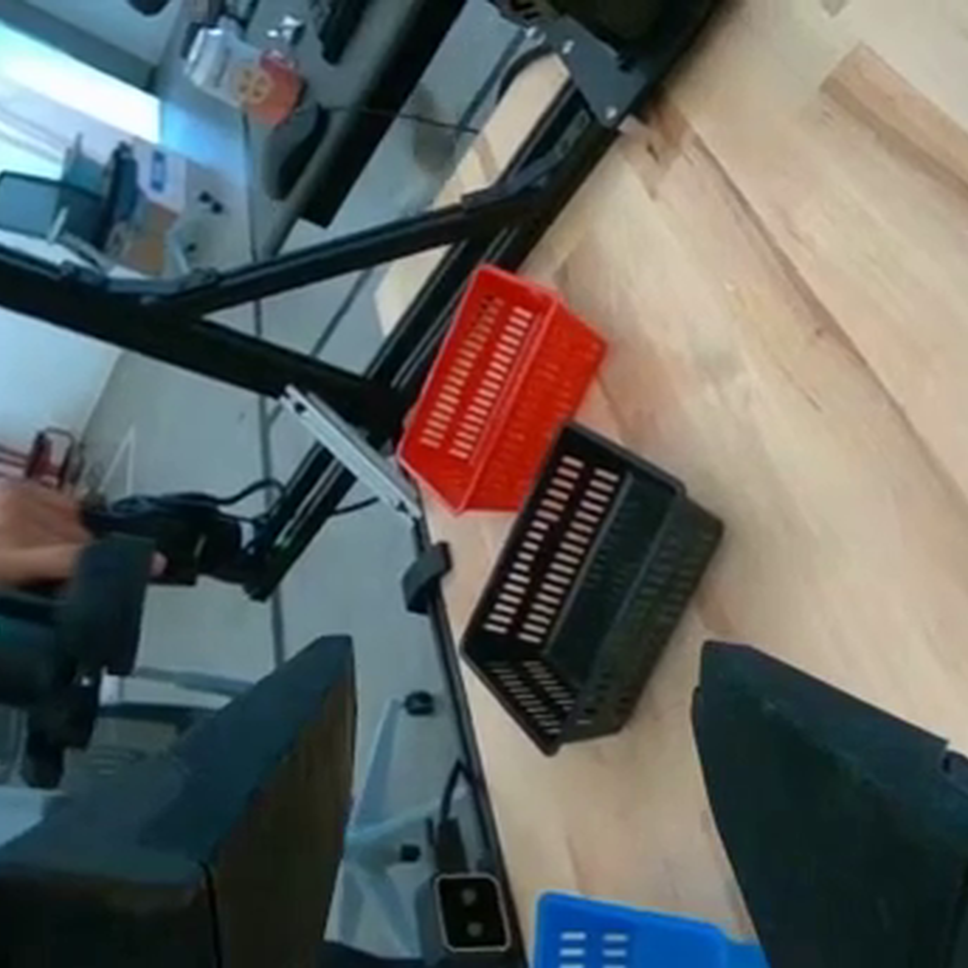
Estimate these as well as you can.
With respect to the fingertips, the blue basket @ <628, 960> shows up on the right side of the frame.
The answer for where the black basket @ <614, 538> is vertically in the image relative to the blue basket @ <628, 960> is up.
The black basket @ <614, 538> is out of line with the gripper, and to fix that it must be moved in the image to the left.
